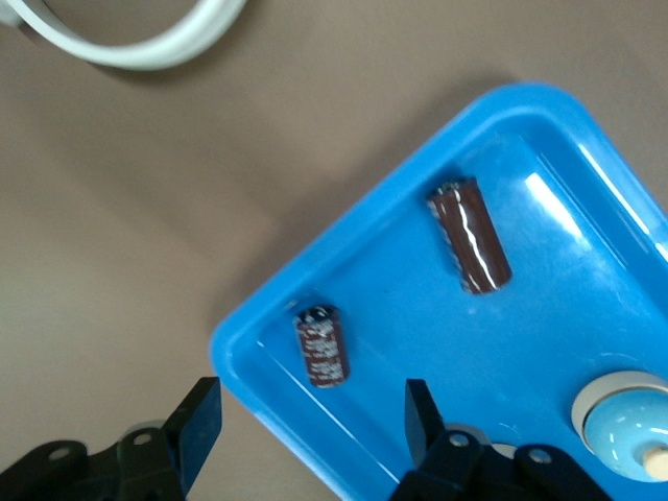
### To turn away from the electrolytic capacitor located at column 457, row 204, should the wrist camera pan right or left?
left

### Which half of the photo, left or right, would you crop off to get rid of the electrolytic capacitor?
right

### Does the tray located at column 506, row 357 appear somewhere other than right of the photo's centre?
no

